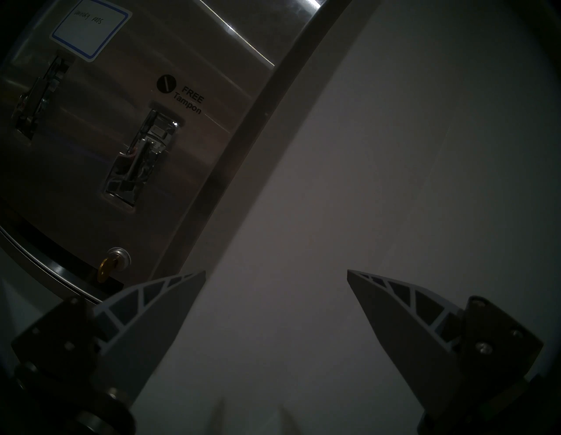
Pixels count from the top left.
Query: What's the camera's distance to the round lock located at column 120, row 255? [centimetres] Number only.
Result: 18.4
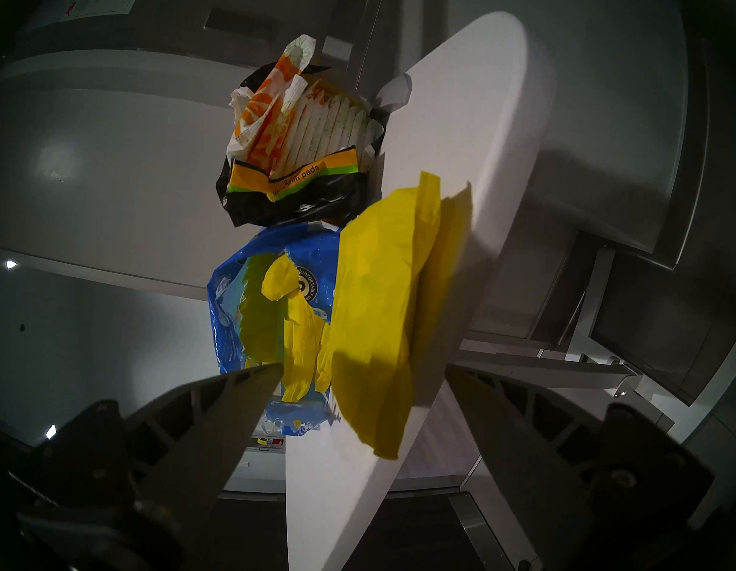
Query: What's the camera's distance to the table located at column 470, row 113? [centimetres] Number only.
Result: 11.2
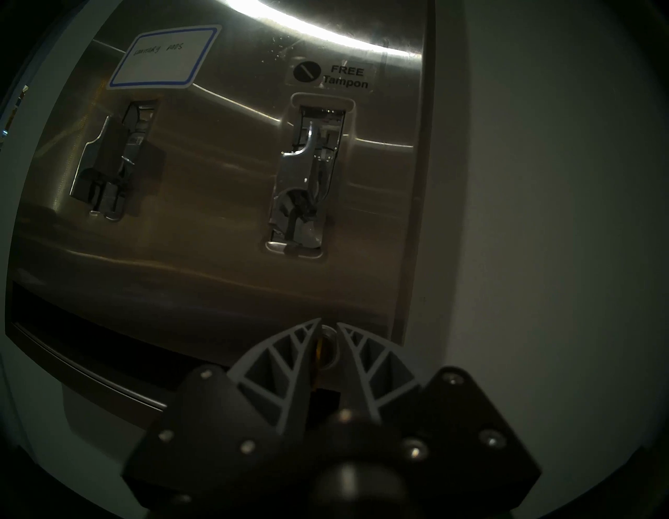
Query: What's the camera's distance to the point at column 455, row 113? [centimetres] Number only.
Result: 19.2
